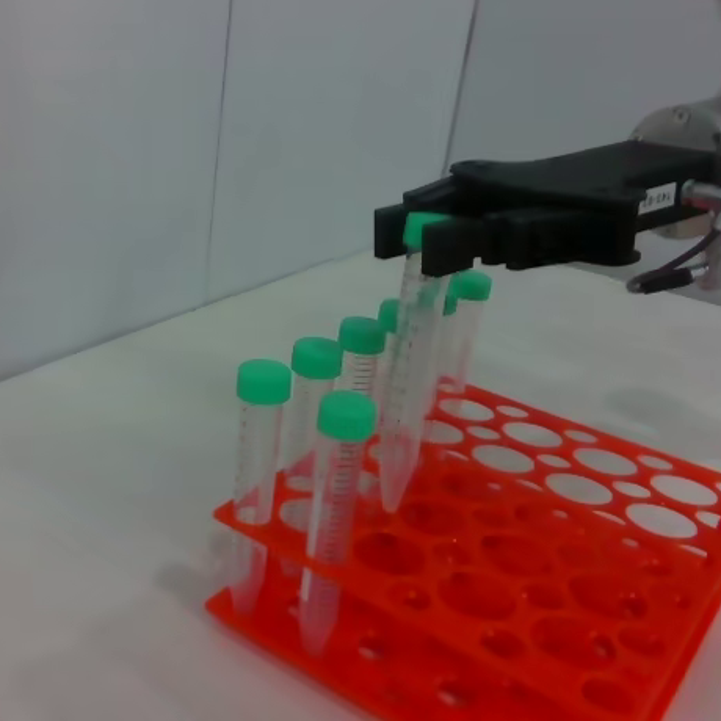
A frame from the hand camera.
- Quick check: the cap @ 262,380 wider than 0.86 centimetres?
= Yep.
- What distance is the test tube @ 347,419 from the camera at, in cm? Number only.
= 33.2
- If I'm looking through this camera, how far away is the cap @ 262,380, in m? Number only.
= 0.352
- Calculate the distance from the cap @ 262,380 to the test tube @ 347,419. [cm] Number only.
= 3.7
